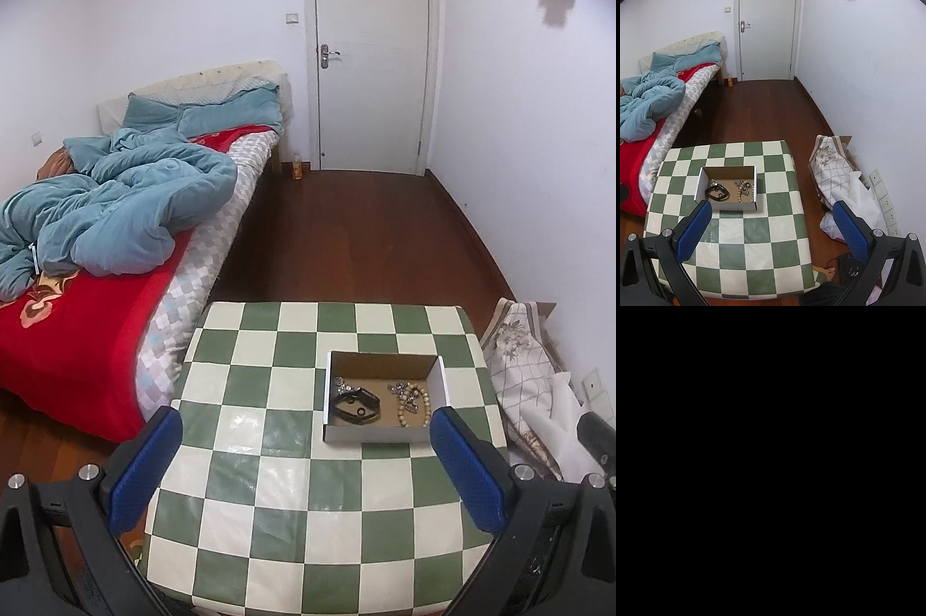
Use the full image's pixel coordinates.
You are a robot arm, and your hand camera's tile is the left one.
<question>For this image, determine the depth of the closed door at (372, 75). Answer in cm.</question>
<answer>Around 163.8 cm.</answer>
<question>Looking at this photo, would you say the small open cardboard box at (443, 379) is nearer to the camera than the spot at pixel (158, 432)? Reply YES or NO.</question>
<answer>NO</answer>
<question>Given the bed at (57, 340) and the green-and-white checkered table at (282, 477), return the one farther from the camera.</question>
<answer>The bed lies farther out.</answer>
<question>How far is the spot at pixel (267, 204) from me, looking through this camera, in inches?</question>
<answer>Approximately 72.6 in.</answer>
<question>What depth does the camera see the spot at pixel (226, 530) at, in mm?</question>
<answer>322 mm from the camera.</answer>
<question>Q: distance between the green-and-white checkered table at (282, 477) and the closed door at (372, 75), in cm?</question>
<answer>Roughly 233.6 cm.</answer>
